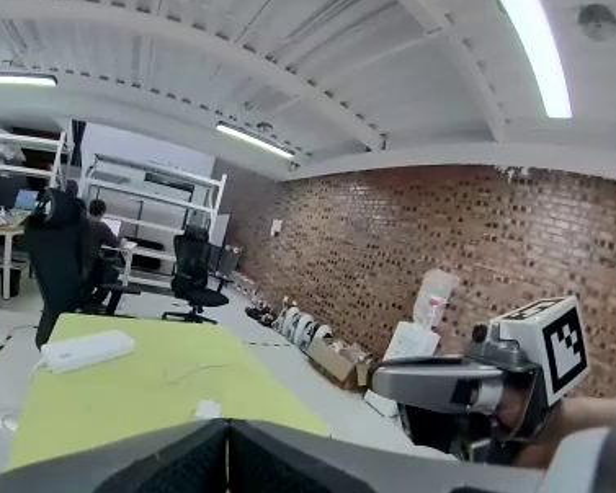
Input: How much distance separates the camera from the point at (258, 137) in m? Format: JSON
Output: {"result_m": 3.30}
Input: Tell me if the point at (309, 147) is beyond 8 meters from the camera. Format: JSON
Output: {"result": false}
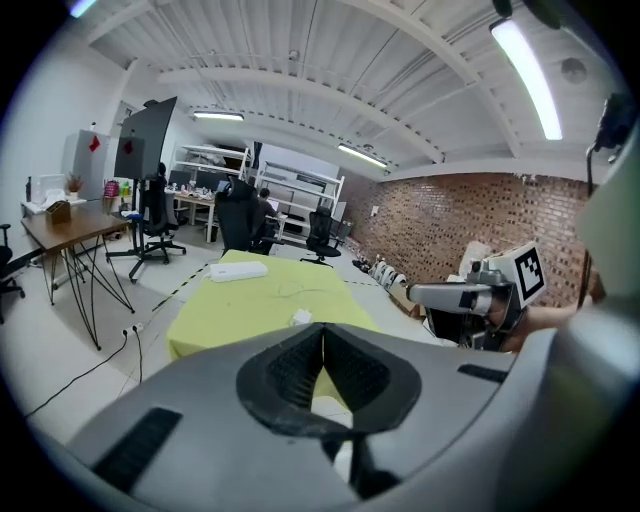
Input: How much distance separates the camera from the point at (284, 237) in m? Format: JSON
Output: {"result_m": 3.62}
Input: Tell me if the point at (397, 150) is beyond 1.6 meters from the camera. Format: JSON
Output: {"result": true}
